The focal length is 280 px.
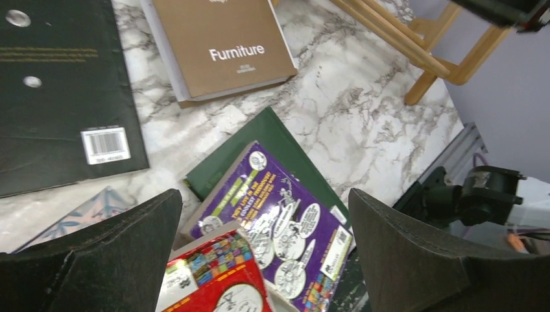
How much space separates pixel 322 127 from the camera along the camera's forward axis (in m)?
0.44

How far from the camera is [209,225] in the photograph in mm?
284

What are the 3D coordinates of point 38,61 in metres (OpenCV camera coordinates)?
(-0.214, -0.088, 0.248)

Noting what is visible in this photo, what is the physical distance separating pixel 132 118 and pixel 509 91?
75.8 cm

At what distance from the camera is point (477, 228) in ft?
2.10

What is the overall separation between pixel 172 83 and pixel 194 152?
80mm

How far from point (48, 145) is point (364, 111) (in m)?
0.45

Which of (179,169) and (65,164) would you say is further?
(179,169)

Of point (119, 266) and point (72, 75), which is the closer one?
point (119, 266)

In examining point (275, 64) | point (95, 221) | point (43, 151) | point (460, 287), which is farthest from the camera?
point (275, 64)

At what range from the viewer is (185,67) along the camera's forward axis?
11.72 inches

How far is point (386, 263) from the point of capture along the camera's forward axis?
3.95 inches

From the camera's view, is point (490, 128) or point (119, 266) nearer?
point (119, 266)

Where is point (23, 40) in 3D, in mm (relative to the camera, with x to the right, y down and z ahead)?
(-225, -105, 245)

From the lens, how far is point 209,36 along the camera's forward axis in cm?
31.9

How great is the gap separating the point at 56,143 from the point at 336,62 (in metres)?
0.41

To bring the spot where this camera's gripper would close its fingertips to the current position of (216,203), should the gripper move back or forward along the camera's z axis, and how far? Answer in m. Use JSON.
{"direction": "forward", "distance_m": 0.142}

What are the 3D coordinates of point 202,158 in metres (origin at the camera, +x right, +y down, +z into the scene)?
(-0.090, -0.001, 0.333)

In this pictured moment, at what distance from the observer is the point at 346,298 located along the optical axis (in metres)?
0.41

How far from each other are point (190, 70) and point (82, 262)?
0.858 ft

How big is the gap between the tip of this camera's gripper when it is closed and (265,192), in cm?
17.8

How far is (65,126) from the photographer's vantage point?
0.25m

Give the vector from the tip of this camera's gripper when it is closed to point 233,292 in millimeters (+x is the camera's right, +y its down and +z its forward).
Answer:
(-32, 98, 98)

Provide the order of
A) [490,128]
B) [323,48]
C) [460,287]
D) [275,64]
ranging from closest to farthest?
[460,287] < [275,64] < [323,48] < [490,128]

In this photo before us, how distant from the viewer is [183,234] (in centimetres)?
27.5

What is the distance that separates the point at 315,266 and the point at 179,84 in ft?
0.86

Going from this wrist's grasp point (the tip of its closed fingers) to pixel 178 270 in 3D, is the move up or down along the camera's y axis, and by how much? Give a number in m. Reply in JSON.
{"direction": "down", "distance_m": 0.071}
